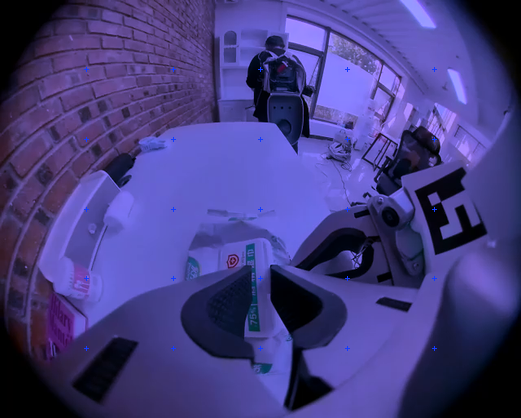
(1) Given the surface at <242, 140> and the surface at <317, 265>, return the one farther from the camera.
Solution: surface at <242, 140>
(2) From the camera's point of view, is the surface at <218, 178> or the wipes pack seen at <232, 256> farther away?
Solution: surface at <218, 178>
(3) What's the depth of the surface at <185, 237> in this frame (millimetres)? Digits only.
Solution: 172
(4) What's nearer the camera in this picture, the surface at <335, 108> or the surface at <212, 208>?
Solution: surface at <212, 208>
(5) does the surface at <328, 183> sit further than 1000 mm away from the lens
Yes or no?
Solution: Yes.
